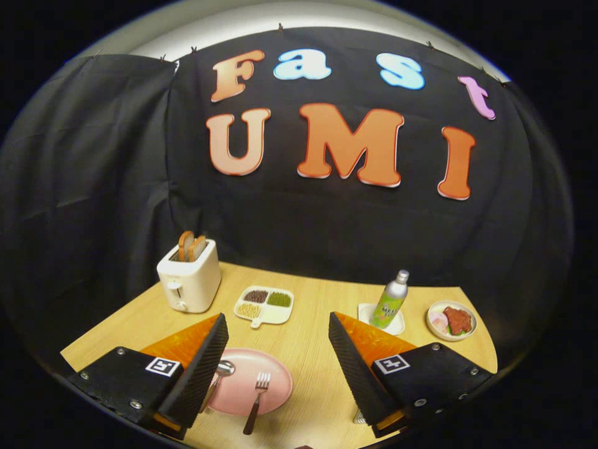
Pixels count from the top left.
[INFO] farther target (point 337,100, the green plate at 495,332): not in view
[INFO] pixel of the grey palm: no grey palm in this image
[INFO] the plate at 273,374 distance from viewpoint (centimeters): 30
